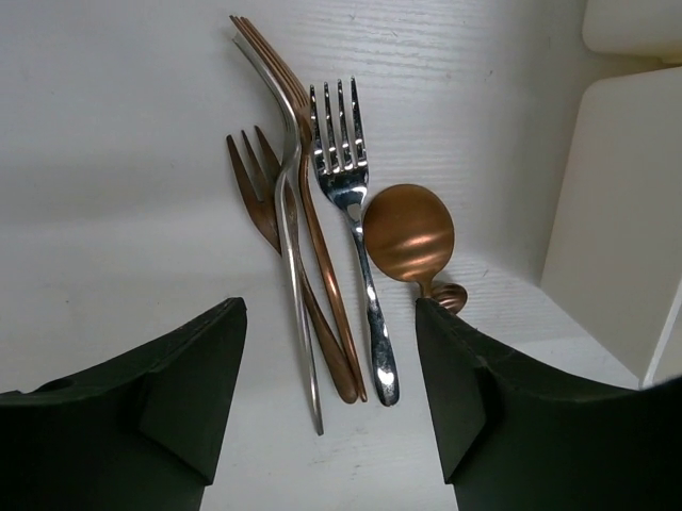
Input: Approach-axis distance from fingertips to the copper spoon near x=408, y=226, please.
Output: Approximately 7.2 centimeters.
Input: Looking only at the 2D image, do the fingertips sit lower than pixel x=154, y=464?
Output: No.
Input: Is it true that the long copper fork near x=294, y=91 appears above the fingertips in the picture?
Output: Yes.
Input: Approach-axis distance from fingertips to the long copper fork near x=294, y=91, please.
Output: Approximately 10.1 centimeters.
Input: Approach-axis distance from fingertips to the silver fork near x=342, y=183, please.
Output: Approximately 8.3 centimeters.
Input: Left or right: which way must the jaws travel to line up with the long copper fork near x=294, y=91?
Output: From what I can see, left.
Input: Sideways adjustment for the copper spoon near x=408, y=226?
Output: Just about 4.0 centimeters to the right.
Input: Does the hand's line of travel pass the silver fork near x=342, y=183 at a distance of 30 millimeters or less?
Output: Yes.
